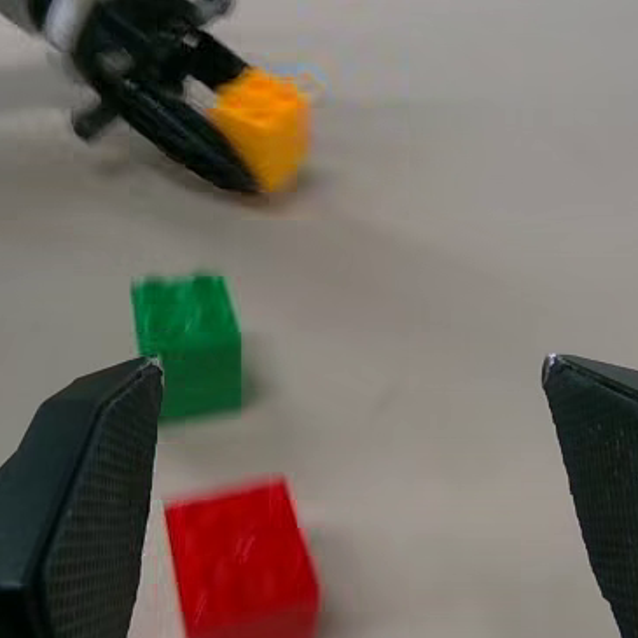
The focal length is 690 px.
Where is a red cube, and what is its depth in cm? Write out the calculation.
Position in the image: (249, 591)
Edges: (179, 593), (310, 562)
Size in pixels = √((310 - 179)² + (593 - 562)²) = 135 px
Actual size ≈ 3.1 cm
Distance = focal length × actual size / size in pixels = 690 × 3.1 / 135 = 15.8 cm
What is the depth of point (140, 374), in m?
0.09
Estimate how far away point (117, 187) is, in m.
0.32
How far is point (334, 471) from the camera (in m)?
0.21
